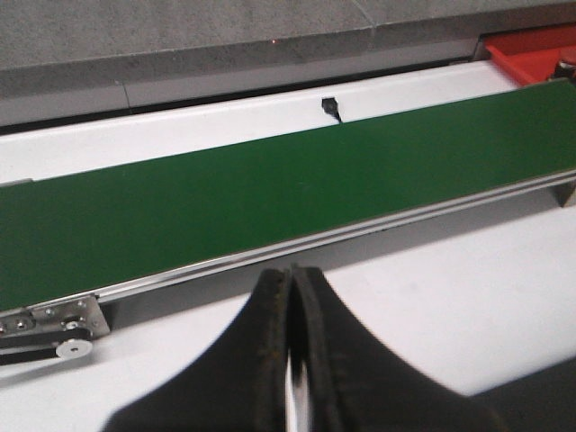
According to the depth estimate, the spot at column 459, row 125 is 53.8 cm from the camera.
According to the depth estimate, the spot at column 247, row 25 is 64.7 cm from the camera.
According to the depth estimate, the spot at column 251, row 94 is 69.3 cm from the camera.
